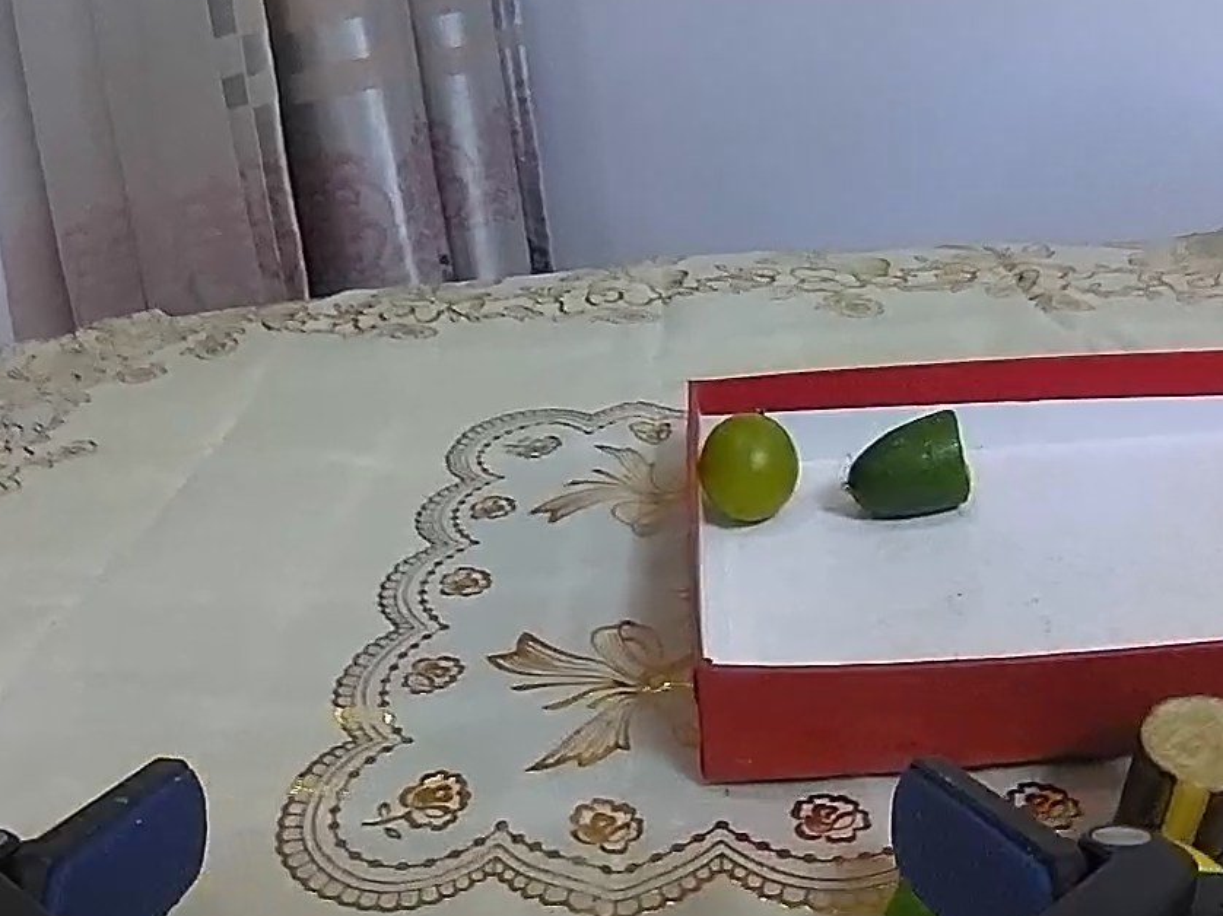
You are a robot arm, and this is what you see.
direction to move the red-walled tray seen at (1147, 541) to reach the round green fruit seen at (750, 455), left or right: left
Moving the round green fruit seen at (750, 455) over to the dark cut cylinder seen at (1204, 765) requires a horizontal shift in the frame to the right.
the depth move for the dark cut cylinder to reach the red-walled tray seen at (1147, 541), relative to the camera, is farther
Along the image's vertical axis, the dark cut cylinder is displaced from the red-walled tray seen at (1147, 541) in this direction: down.
